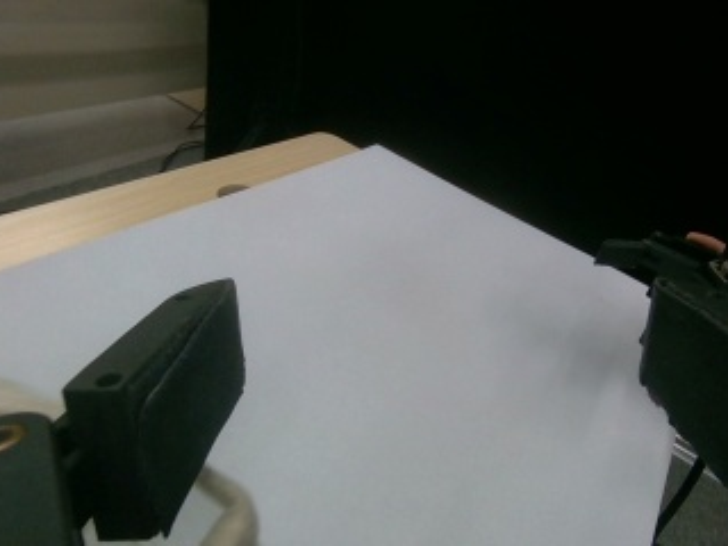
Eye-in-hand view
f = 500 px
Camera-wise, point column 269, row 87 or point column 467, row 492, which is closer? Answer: point column 467, row 492
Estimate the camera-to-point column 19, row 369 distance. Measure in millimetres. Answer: 340
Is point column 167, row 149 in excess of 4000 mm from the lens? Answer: No.
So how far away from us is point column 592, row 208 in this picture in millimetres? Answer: 1065
